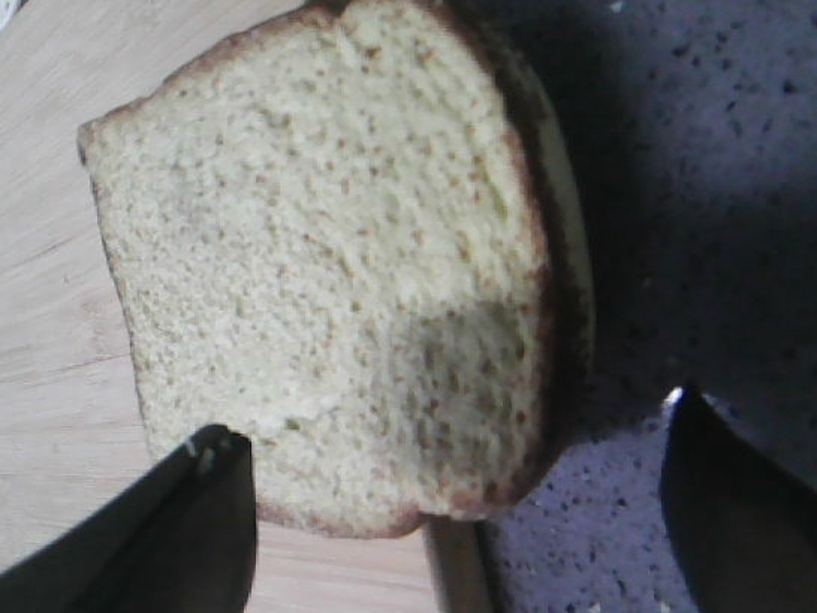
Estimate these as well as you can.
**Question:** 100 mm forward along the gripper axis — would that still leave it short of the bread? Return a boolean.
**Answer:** false

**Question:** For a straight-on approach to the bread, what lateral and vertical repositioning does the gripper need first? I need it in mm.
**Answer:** Shift it 24 mm left and 30 mm up.

